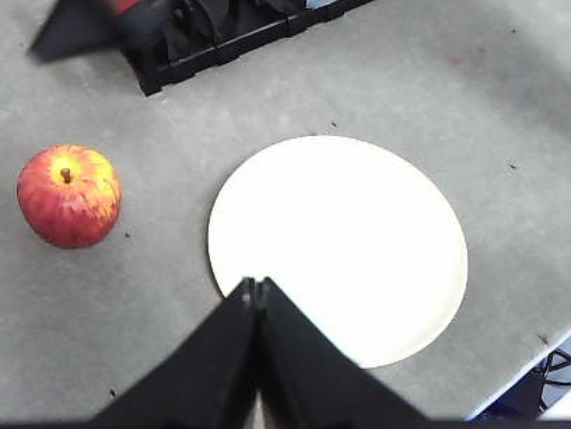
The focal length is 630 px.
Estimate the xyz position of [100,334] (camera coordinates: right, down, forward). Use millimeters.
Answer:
(-134, 86, 462)

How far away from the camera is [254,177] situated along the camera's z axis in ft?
1.751

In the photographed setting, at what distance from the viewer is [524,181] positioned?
0.579m

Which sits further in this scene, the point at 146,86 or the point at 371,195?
the point at 146,86

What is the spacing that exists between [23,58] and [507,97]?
1.543 ft

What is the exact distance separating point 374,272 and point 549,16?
396 millimetres

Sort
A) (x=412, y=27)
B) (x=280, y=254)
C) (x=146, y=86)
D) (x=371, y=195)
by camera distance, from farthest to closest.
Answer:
1. (x=412, y=27)
2. (x=146, y=86)
3. (x=371, y=195)
4. (x=280, y=254)

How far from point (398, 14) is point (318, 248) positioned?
310 millimetres

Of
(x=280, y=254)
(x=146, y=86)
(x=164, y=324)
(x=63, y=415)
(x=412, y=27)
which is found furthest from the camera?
(x=412, y=27)

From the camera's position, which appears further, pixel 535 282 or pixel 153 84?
pixel 153 84

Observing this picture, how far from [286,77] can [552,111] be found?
26.1cm

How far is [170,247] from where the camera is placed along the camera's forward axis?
0.505 m

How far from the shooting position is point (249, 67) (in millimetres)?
615

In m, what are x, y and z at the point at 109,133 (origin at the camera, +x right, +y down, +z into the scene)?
(-0.156, -0.071, 0.555)

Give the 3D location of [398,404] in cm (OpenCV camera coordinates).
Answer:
(1.5, 2.4, 8.5)

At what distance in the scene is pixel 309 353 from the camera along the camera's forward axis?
0.319 ft

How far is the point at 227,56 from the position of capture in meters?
0.610

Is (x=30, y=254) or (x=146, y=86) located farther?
(x=146, y=86)

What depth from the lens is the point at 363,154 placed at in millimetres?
562

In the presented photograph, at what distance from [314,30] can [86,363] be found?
1.303 feet

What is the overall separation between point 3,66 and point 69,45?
28.1 centimetres

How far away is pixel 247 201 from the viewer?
52.2cm

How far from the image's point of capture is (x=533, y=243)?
546 millimetres
